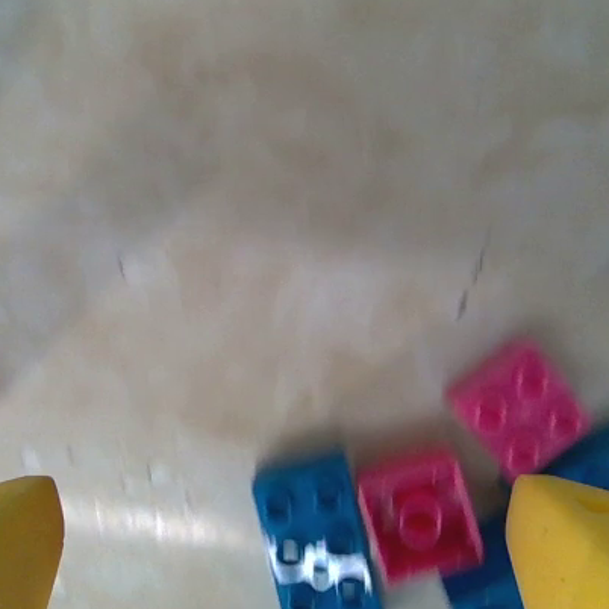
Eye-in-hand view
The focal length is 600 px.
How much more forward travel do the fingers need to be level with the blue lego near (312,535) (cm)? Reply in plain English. That'd be 6.4 centimetres.
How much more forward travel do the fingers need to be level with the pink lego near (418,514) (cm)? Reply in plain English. That'd be 6.6 centimetres.
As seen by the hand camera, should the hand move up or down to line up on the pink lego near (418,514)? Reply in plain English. Needs to go down.
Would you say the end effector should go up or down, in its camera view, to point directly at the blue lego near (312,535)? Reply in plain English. The gripper should go down.
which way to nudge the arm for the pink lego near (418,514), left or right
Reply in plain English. Right, no doubt.
